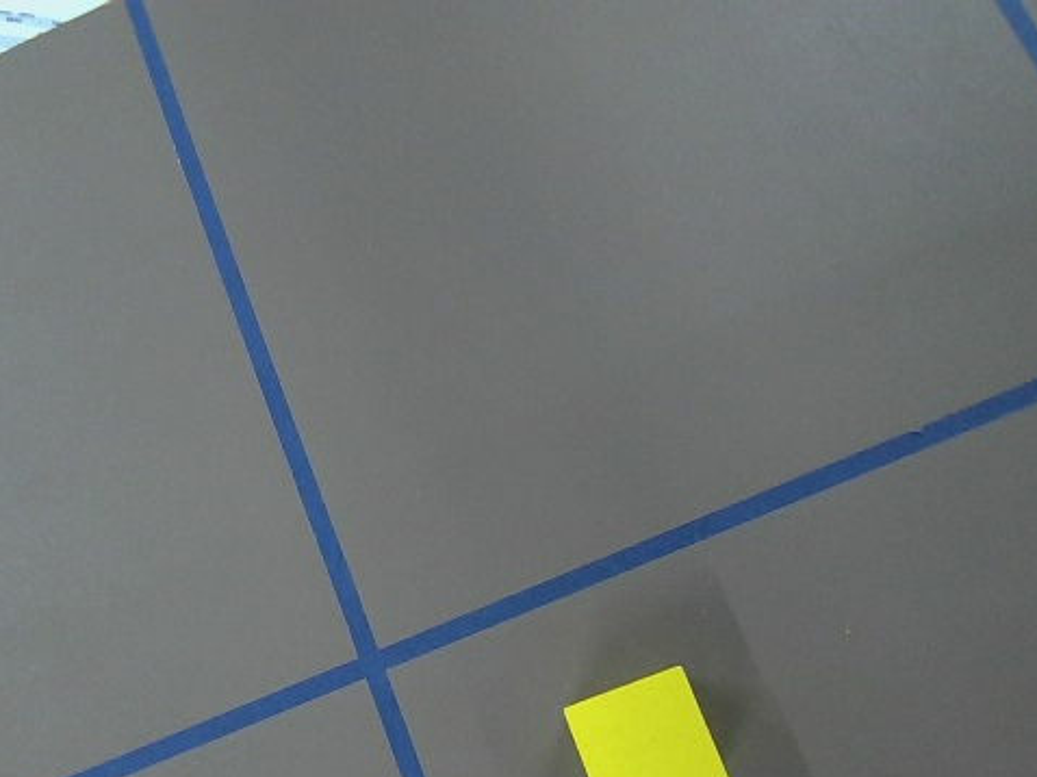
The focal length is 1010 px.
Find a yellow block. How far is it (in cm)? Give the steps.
Pixel: (643, 739)
Opposite edges: (586, 769), (706, 724)
Size in pixels = √((706 - 586)² + (769 - 724)²) = 128 px
True size ≈ 5.0 cm
Distance = focal length · true size / size in pixels = 1010 · 5.0 / 128 = 39.5 cm
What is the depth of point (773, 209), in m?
0.482
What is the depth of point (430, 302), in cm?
50.1
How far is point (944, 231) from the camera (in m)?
0.467
